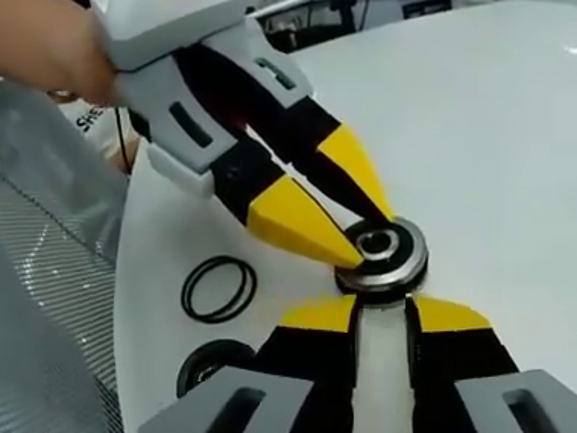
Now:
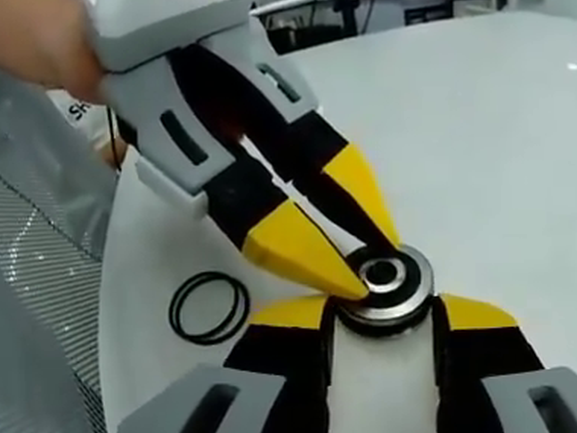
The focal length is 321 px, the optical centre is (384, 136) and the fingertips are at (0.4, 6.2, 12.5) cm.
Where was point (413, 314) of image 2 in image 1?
[406, 280]
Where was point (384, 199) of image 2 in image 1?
[379, 178]
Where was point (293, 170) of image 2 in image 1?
[291, 151]
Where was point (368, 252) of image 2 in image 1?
[364, 225]
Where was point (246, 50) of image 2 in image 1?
[245, 46]
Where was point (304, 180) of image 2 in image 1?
[302, 159]
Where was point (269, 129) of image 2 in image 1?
[268, 115]
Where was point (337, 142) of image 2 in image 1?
[330, 123]
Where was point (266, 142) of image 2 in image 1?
[265, 126]
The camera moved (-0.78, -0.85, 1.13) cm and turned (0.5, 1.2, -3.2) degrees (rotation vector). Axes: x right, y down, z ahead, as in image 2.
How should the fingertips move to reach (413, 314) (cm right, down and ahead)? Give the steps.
Same point in image 1: (406, 280)
Lens distortion: too large to triangulate
Depth ~ 11.0 cm
Right of the camera ~ 1.1 cm
Down from the camera ~ 6.8 cm
Offset = (right, down, depth) - fingertips = (1.1, 6.8, 11.0) - (0.4, 6.2, 12.5) = (0.7, 0.6, -1.5) cm
Between the fingers? yes
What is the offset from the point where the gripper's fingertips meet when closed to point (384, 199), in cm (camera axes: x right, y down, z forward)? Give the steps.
Same point in image 1: (379, 178)
Lens distortion: too large to triangulate
Depth ~ 19.8 cm
Right of the camera = (x - centre x) * depth / focal length = (384 - 384) * 19.8 / 321 = 0.0 cm
Down from the camera = (y - centre y) * depth / focal length = (199 - 136) * 19.8 / 321 = 3.9 cm
Offset = (right, down, depth) - fingertips = (0.0, 3.9, 19.8) - (0.4, 6.2, 12.5) = (-0.4, -2.3, 7.3) cm
Between the fingers? no
